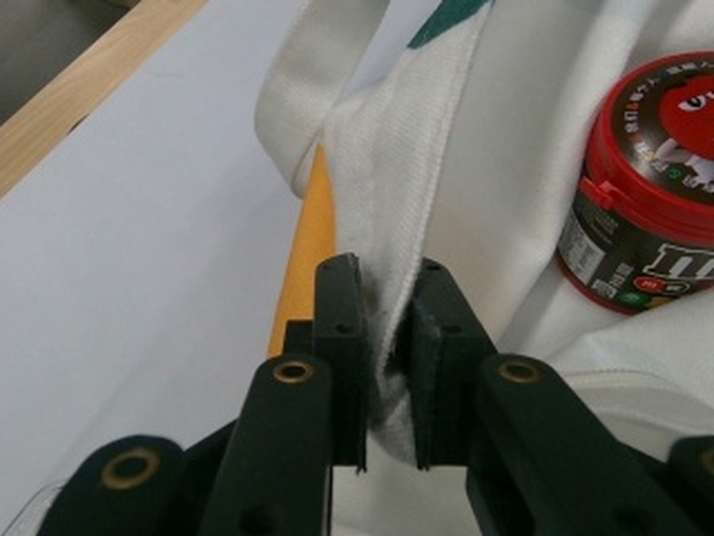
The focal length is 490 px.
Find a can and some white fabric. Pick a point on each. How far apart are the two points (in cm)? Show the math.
Can: pixel (688, 204), depth ≈ 13.2 cm
White fabric: pixel (496, 161), depth ≈ 18.1 cm
Difference across the image ≈ 4.3 cm
Depth difference = 18.1 - 13.2 = 4.9 cm
Straight-line distance = √(difference across the image² + depth difference²) = √(4.3² + 4.9²) = 6.5 cm
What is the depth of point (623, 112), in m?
0.149
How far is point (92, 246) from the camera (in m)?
0.262
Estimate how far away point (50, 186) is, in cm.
29.2
